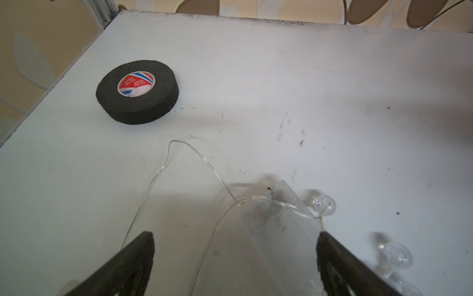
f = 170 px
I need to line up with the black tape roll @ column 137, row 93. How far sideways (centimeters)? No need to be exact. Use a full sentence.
The TCP must translate sideways to align with the black tape roll @ column 137, row 93, by 11 cm left.

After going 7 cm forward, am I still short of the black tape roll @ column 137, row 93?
yes

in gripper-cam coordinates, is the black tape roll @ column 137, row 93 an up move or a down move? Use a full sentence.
Judging by the wrist camera, the tool tip reaches alignment with the black tape roll @ column 137, row 93 by moving up.

